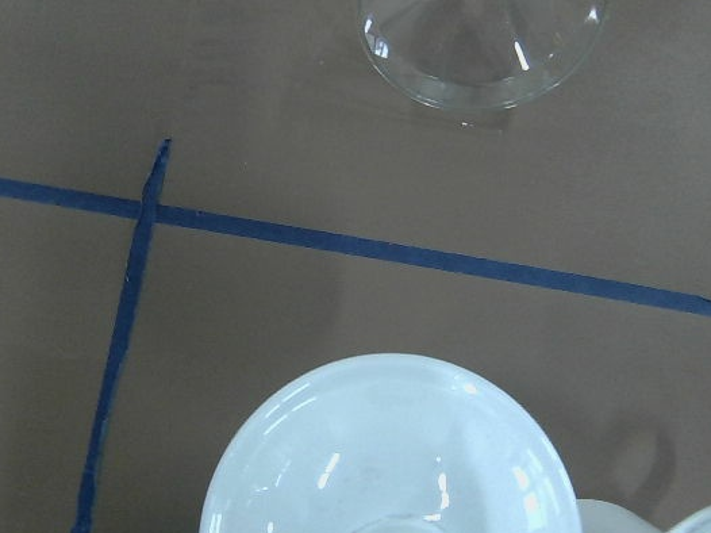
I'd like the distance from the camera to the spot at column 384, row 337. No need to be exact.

Depth: 0.32m.

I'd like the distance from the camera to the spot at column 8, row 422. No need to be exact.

Depth: 0.32m.

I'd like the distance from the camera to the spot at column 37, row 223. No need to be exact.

Depth: 0.33m.

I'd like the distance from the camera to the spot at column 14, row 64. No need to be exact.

Depth: 0.34m.

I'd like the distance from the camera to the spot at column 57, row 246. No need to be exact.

Depth: 0.33m.

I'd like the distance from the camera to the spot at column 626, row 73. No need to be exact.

Depth: 0.34m.

